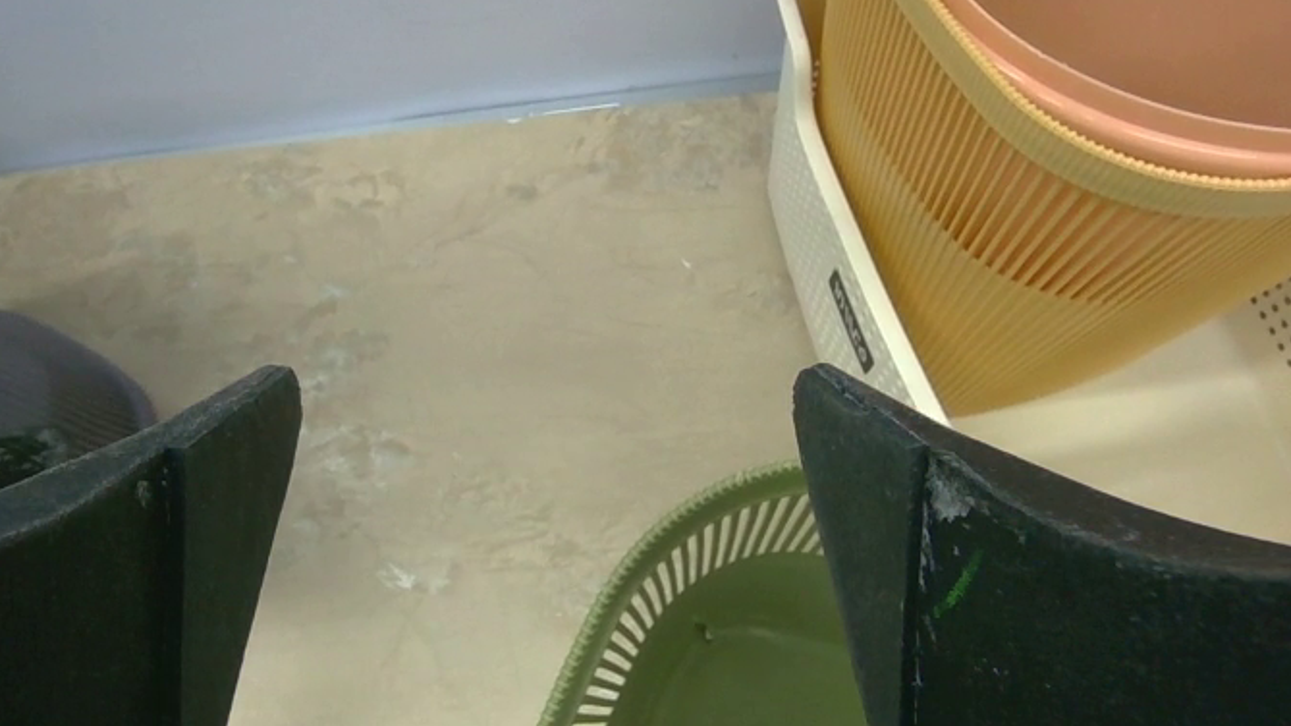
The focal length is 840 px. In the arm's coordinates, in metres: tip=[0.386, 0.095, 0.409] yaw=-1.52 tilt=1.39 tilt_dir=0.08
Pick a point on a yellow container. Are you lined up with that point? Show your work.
Yellow container: at (1064, 251)
Going straight down, the gripper lands at: (636, 632)
Offset right in the picture ≈ 0.166 m
Offset up in the picture ≈ 0.094 m
Picture right, in the arm's axes = (cos(yaw), sin(yaw)) = (cos(-1.52), sin(-1.52)) = (0.051, -0.999)
Picture up, in the arm's axes = (-sin(yaw), cos(yaw)) = (0.999, 0.051)
Move = offset right × picture right + offset up × picture up = 0.166 × (0.051, -0.999) + 0.094 × (0.999, 0.051) = (0.102, -0.161) m
Target = tip + move = (0.386, 0.095) + (0.102, -0.161) = (0.488, -0.066) m
Distance to move = √(0.102² + (-0.161)²) = 0.191 m
Lined up (within 0.02 m)? 0.191 ≥ 0.02, so no
